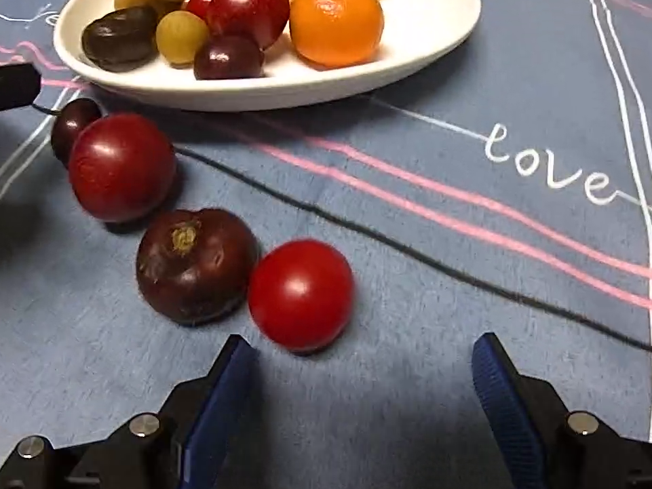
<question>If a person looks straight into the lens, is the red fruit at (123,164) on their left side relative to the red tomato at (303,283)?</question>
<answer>no</answer>
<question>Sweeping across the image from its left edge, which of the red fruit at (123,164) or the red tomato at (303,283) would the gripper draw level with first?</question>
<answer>the red fruit</answer>
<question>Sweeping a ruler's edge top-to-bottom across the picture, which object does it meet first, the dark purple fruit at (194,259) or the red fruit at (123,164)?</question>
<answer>the red fruit</answer>
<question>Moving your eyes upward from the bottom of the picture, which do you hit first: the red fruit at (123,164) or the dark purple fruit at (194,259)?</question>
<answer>the dark purple fruit</answer>
